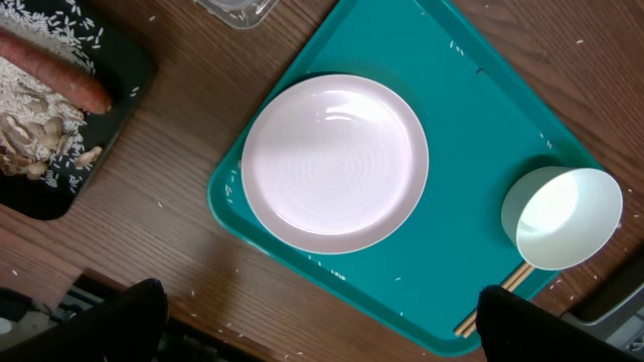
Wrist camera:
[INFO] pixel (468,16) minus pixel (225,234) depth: -1.9 in.
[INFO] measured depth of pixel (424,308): 16.7 in.
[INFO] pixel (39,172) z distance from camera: 11.8 in.
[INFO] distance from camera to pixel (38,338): 2.4 in.
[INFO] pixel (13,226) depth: 12.8 in.
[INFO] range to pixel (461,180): 14.4 in.
